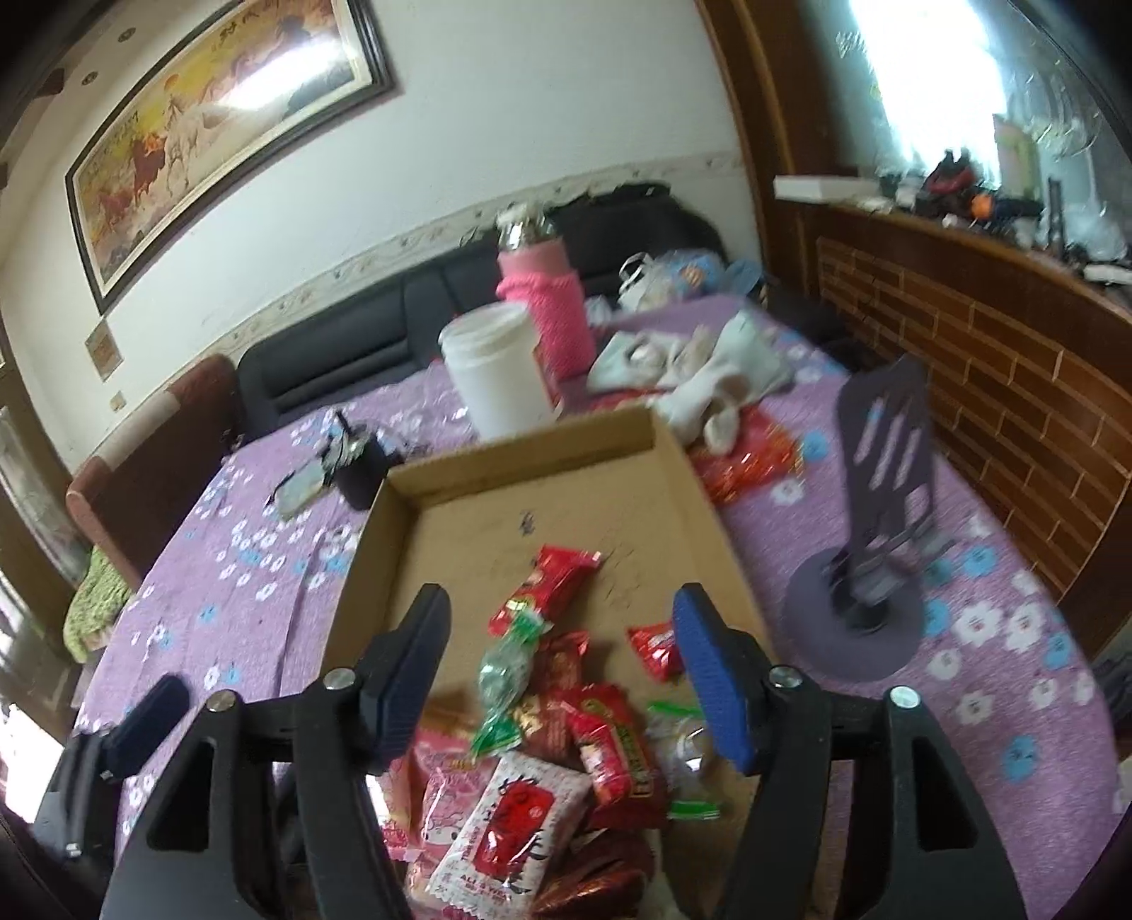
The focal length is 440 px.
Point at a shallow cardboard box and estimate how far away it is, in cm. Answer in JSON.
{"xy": [397, 487], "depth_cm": 31.9}
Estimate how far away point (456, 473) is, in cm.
31.4
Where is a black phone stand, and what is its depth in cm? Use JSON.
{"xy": [870, 566], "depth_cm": 13.8}
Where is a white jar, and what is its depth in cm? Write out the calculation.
Pixel: (499, 372)
Opposite edges: (454, 386), (537, 358)
Span in pixels = √((537 − 454)² + (386 − 358)²) = 88 px
Real span ≈ 7.5 cm
Depth = focal length × real span / span in pixels = 440 × 7.5 / 88 = 37.5 cm
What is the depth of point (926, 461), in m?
0.13
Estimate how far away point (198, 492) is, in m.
1.18
